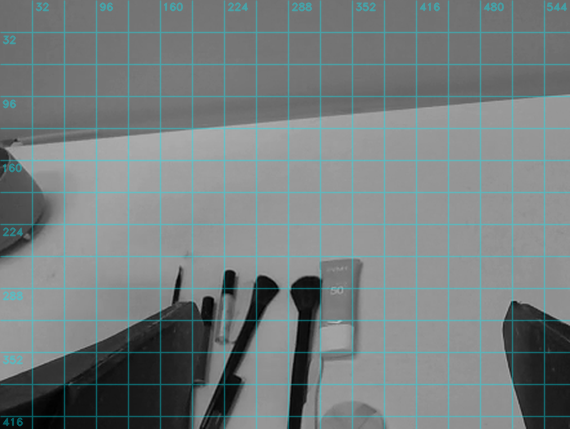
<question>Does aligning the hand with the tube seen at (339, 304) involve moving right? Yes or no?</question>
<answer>no</answer>
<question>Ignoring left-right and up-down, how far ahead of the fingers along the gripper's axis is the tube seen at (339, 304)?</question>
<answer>8.2 inches</answer>
